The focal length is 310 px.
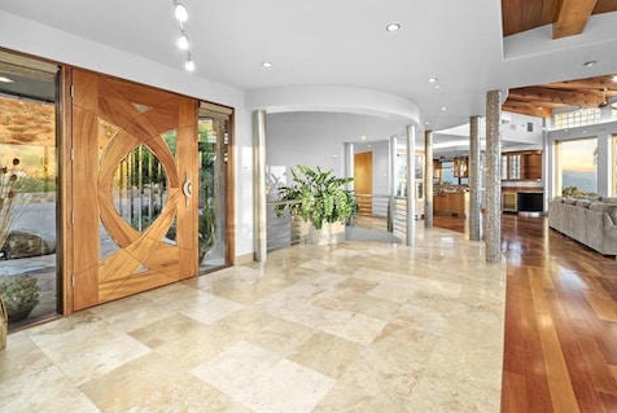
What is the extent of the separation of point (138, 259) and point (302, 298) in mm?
1960

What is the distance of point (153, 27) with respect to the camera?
2.87 m

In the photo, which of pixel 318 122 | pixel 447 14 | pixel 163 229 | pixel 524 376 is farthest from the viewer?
pixel 318 122

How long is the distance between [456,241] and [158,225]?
220 inches

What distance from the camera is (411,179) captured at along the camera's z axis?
5.42m

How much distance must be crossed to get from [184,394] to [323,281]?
2255 mm

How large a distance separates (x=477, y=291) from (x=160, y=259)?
12.6 ft

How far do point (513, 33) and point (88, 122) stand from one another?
475 cm

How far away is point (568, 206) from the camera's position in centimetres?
617

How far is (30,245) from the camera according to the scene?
338cm

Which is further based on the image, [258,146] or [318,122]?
[318,122]

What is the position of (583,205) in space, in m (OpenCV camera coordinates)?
(5.52, -0.04, 5.71)

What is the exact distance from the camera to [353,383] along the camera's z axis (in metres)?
2.09

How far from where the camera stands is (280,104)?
4.62m

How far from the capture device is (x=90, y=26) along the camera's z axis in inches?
115

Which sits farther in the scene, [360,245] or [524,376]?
[360,245]

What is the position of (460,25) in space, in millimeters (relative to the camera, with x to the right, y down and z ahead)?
(1412, -1678, 2610)

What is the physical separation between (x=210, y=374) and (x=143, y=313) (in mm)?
1396

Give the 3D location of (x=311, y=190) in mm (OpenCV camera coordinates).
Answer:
(114, -368, 6677)

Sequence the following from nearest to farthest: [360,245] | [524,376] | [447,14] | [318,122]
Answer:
1. [524,376]
2. [447,14]
3. [360,245]
4. [318,122]

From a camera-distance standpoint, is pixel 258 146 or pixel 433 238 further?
pixel 433 238

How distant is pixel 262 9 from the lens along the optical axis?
2.48 m

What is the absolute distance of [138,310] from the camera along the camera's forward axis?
3394 millimetres
